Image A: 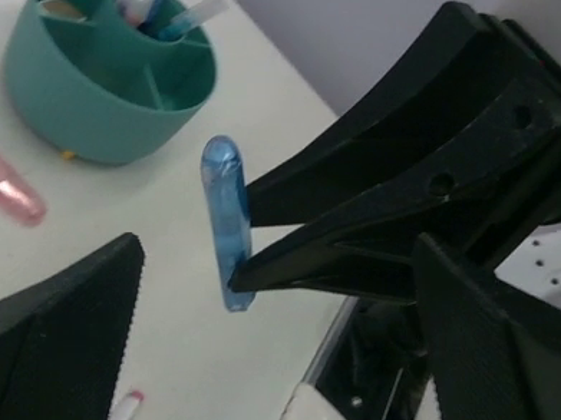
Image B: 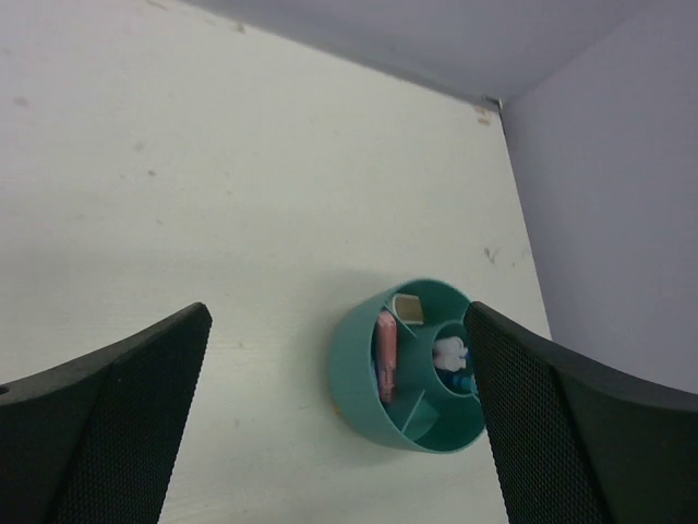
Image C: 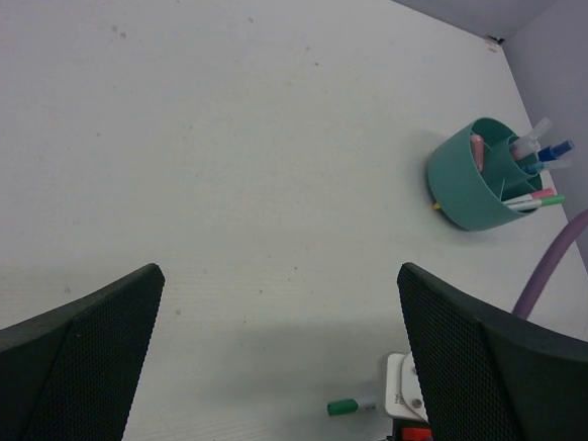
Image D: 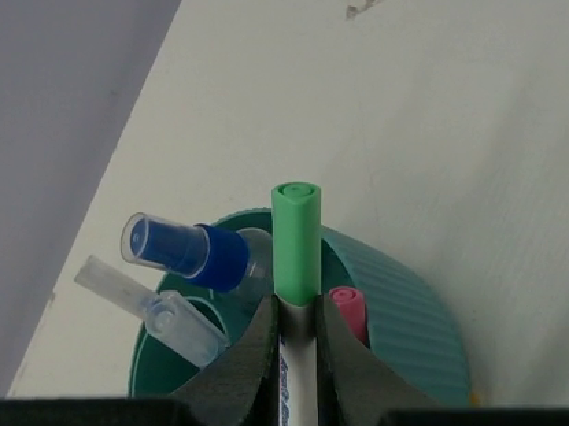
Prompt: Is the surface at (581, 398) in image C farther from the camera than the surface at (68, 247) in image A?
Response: no

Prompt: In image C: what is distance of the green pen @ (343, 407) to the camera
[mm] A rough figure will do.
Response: 388 millimeters

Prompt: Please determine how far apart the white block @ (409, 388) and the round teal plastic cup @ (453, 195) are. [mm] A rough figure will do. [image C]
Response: 354 millimeters

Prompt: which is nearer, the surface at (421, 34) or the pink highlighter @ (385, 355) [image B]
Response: the pink highlighter @ (385, 355)

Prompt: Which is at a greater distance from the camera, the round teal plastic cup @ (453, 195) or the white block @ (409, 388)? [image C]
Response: the round teal plastic cup

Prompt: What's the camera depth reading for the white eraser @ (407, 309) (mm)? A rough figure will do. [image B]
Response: 417 millimeters

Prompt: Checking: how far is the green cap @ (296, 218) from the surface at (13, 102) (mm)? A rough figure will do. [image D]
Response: 493 millimeters

